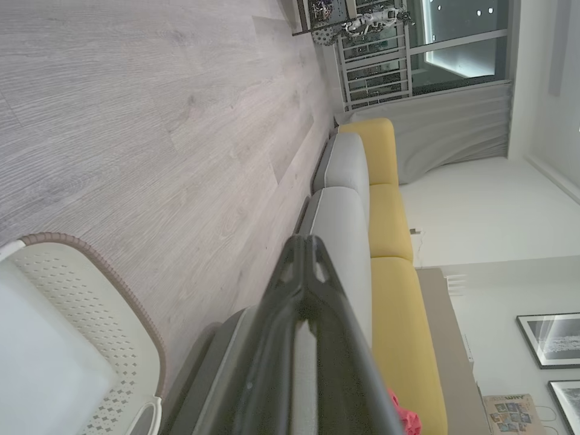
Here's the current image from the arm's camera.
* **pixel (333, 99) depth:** 12.0 ft
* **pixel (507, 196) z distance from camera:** 9.6 ft
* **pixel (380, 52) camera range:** 11.5 ft
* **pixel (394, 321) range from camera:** 5.5 ft
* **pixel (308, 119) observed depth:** 7.4 ft
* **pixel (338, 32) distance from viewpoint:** 9.2 ft
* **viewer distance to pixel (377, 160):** 10.0 ft
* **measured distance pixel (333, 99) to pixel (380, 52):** 2.6 ft
